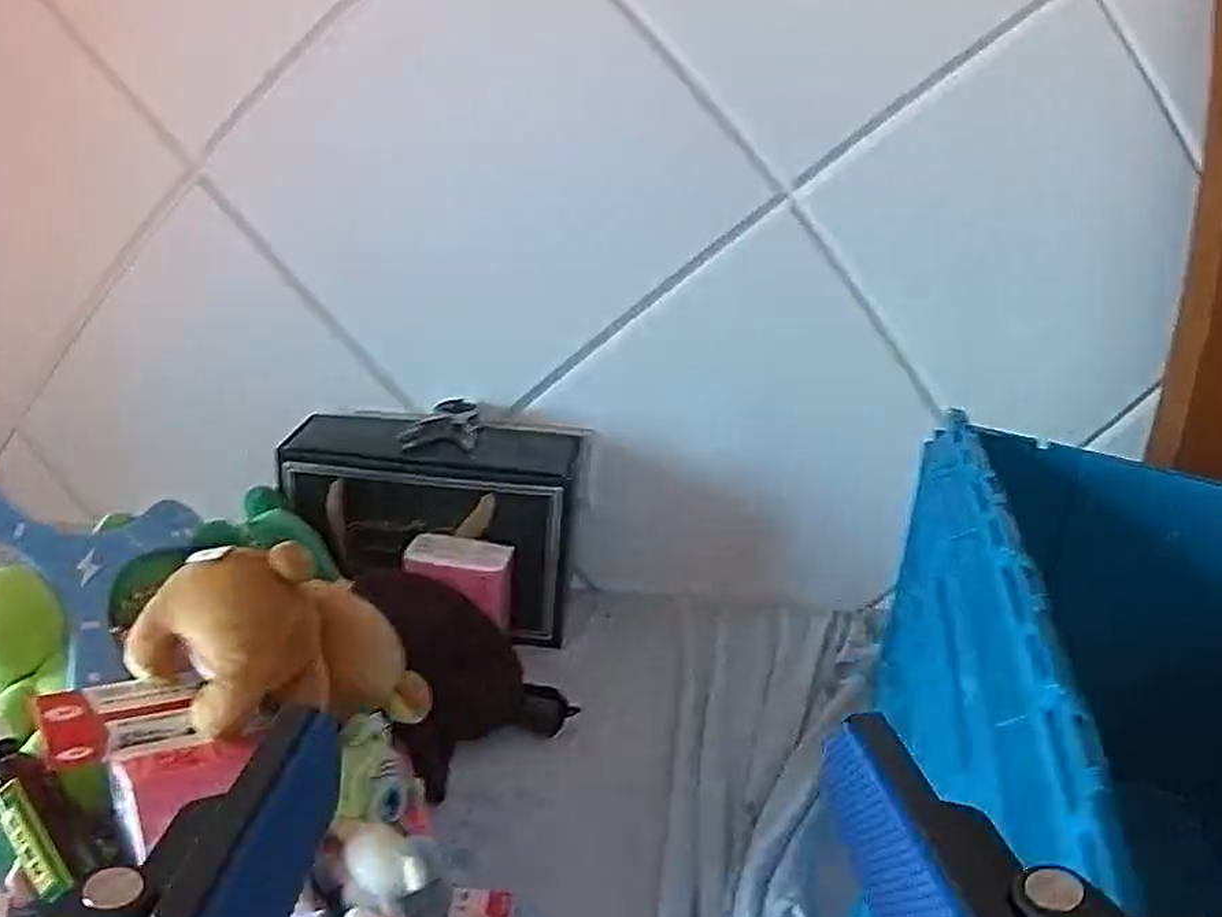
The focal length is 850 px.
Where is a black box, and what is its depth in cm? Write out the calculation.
Pixel: (443, 506)
Endpoints: (274, 460), (571, 544)
Size in pixels = √((571 − 274)² + (544 − 460)²) = 309 px
Real size ≈ 27.1 cm
Distance = focal length × real size / size in pixels = 850 × 27.1 / 309 = 74.5 cm
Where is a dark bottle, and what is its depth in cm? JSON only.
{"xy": [39, 808], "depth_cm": 37.6}
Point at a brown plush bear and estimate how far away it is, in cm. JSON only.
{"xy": [265, 629], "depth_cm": 41.3}
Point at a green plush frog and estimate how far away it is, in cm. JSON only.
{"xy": [11, 616], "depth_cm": 46.2}
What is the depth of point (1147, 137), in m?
0.621
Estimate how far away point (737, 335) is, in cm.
76.9
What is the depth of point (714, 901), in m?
0.496
